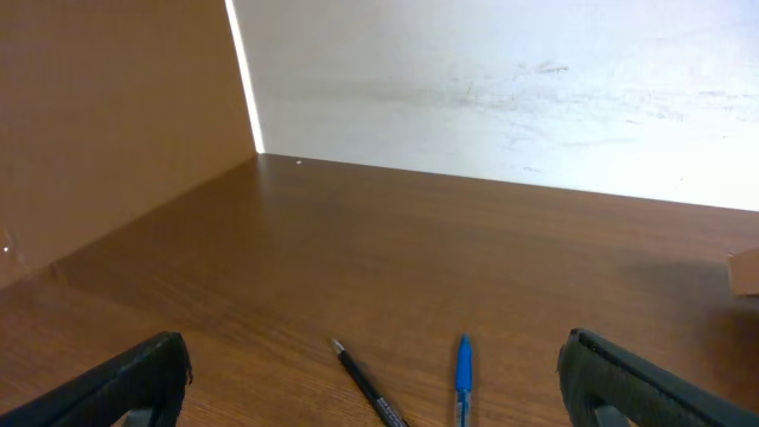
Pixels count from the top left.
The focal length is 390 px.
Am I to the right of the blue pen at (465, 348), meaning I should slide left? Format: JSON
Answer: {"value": false}
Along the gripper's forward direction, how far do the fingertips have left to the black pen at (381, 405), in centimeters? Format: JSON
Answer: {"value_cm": 11.4}
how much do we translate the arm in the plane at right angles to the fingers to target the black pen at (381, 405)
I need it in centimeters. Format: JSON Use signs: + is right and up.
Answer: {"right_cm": 0.1, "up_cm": -16.9}
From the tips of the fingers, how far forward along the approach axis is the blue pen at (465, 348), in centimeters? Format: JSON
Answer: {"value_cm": 15.8}
